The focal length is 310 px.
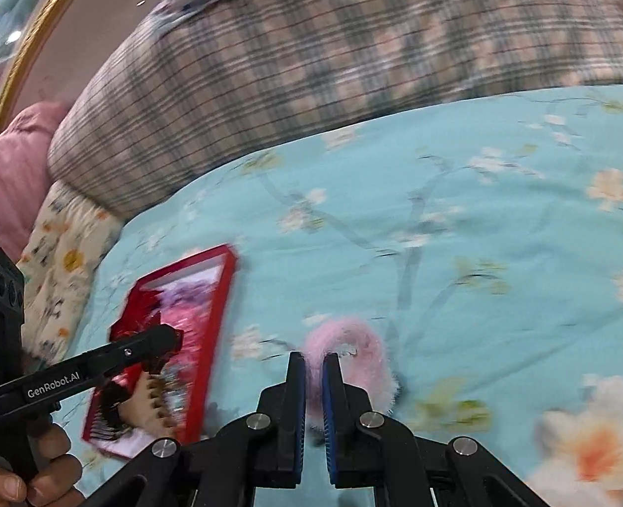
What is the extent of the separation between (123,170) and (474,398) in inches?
28.54

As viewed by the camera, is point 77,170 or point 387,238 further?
point 77,170

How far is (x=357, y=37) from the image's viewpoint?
38.7 cm

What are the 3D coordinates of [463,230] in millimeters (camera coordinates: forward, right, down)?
(254, 138, -23)

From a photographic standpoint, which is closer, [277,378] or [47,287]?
[277,378]

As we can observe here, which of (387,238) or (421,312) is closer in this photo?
(421,312)

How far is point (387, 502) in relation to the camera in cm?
4.5

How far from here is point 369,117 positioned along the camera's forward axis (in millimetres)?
444

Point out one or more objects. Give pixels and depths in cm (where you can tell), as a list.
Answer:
- fluffy pink scrunchie [356, 346]
- red box [217, 324]: 32.9 cm

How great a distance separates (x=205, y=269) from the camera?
42.6 cm

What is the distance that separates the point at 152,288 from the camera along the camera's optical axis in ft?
1.52

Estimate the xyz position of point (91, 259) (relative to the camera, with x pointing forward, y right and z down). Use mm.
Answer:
(627, -553, 2)

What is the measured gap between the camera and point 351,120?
453 millimetres

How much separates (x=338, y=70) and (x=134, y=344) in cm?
45.3

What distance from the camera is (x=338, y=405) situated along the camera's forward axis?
8.2 cm

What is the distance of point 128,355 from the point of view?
16.2 cm

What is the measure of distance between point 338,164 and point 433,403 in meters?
0.33

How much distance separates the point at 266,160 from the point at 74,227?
0.55m
